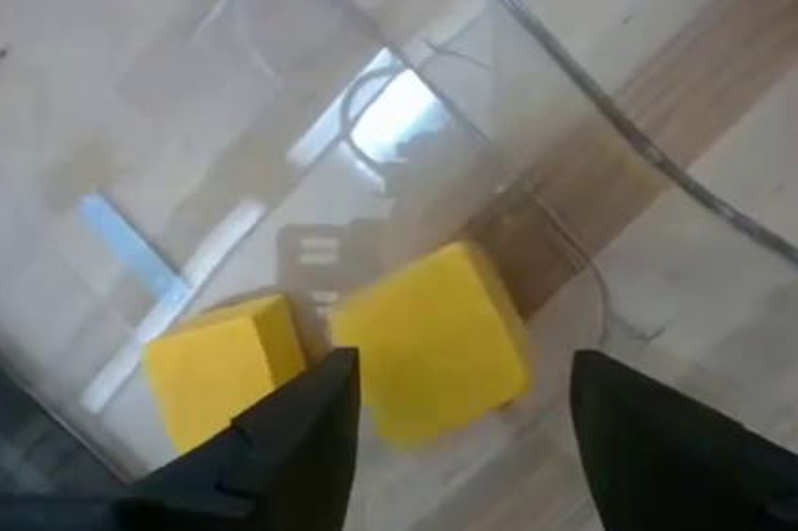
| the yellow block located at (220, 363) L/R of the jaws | Left. |
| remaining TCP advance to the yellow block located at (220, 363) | 3.4 cm. |
